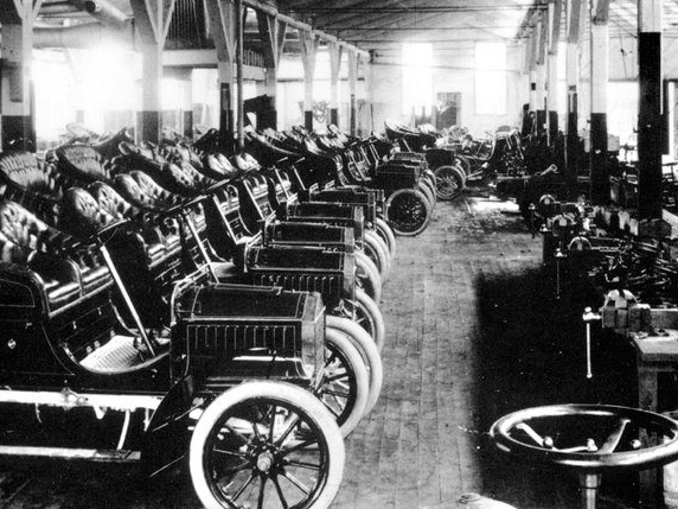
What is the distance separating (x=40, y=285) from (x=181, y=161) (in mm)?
5607

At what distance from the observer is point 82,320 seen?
5491 millimetres

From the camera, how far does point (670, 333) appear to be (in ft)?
16.3

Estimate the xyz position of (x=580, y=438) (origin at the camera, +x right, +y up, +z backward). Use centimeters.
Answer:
(129, -98, -535)

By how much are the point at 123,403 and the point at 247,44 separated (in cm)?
2088

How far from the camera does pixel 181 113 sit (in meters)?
27.4

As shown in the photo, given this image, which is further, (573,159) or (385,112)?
(385,112)

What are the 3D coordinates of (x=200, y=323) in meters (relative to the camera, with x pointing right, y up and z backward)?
(-0.62, -0.31, -4.55)

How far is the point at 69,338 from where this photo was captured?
5195 mm

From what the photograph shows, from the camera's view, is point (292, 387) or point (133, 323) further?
point (133, 323)

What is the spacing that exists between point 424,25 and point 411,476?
29524 millimetres

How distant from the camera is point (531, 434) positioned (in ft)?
7.28

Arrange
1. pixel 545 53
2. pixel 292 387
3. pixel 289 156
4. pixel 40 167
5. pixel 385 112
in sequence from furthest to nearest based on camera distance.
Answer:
pixel 385 112
pixel 545 53
pixel 289 156
pixel 40 167
pixel 292 387

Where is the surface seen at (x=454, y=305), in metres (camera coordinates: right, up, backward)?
(1.07, -0.47, -9.28)

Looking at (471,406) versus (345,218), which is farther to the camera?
(345,218)

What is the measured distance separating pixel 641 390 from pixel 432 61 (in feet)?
121

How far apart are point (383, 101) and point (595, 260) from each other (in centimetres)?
3270

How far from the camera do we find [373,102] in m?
40.1

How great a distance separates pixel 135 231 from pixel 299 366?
146cm

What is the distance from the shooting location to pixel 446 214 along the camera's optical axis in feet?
56.3

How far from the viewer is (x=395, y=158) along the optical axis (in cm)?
1494

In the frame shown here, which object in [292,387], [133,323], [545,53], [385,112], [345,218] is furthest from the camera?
[385,112]

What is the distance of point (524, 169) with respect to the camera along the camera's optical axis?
63.0 feet
